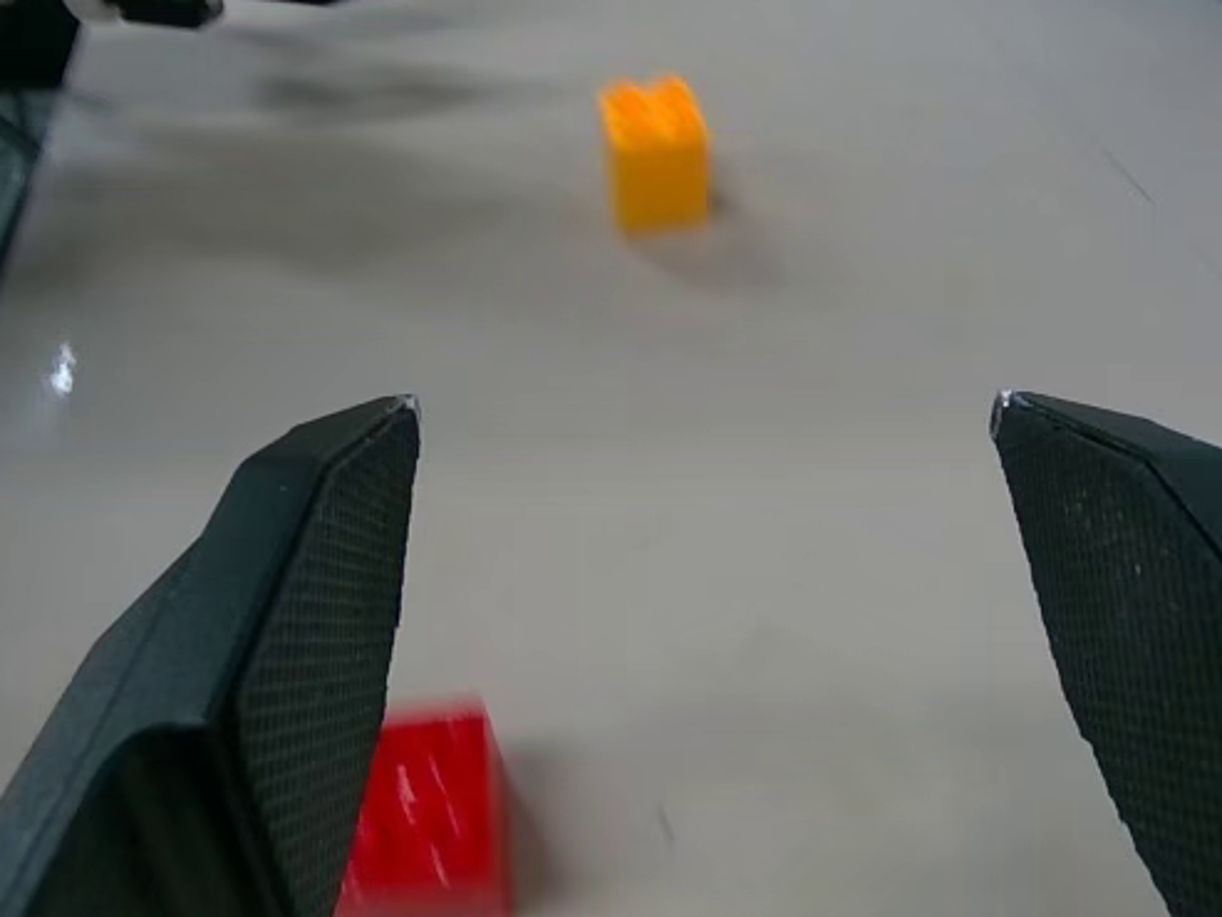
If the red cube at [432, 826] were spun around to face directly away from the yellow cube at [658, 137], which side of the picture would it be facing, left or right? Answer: left
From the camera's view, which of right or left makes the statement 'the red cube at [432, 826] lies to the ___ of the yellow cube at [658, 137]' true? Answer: left
